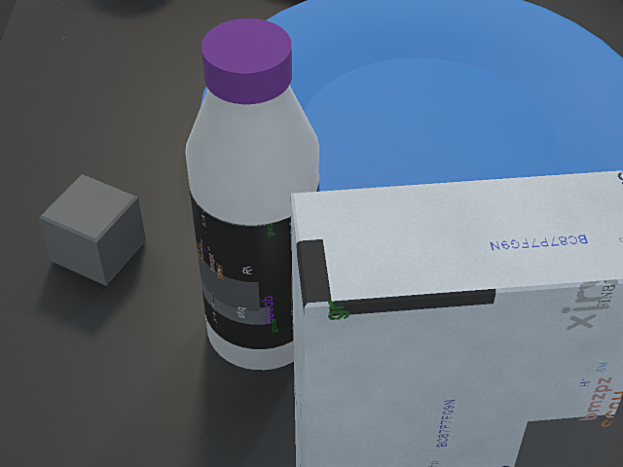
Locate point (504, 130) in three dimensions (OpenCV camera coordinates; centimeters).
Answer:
(10.1, -5.4, 52.7)

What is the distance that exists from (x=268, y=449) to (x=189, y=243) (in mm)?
119

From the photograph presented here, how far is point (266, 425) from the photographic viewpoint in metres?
0.410

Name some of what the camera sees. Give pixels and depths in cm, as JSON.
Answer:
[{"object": "bottle", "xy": [248, 190], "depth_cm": 35.0}]

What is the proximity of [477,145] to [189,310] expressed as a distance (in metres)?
0.176

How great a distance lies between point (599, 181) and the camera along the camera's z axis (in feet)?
0.872

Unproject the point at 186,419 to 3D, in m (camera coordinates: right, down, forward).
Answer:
(-0.051, 0.077, 0.412)

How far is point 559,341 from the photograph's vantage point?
0.849 feet

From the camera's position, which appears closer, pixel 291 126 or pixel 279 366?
pixel 291 126

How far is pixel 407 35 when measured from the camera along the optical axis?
1.885 feet

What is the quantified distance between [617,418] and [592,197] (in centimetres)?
18.2

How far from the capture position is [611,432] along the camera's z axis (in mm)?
409

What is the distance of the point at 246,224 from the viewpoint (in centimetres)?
36.2

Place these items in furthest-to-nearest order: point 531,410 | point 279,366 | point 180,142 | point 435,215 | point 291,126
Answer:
point 180,142, point 279,366, point 291,126, point 531,410, point 435,215

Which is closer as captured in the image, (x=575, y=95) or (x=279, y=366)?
(x=279, y=366)

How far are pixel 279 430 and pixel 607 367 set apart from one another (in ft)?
0.567

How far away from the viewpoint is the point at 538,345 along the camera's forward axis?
259 millimetres

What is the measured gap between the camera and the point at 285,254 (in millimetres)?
378
